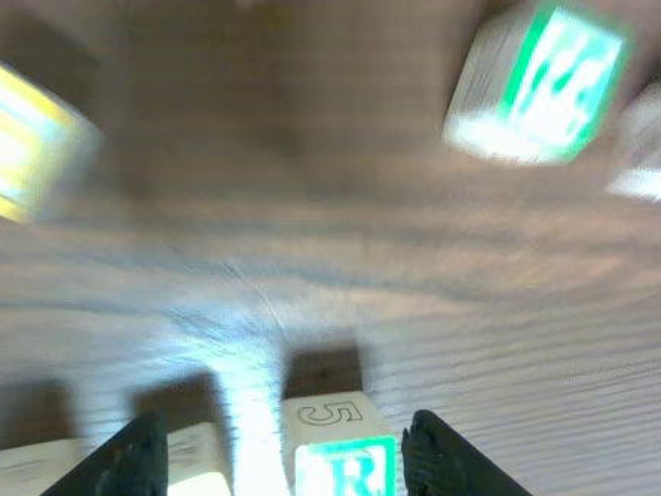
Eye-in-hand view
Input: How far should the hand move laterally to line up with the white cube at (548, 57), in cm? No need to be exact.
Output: right: 7 cm
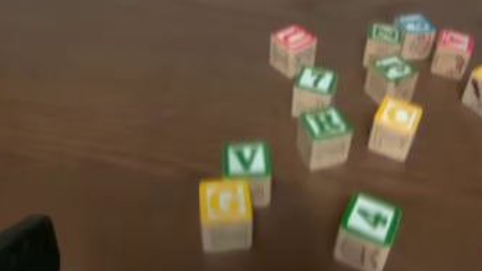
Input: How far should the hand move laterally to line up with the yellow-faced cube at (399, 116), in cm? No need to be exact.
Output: right: 9 cm
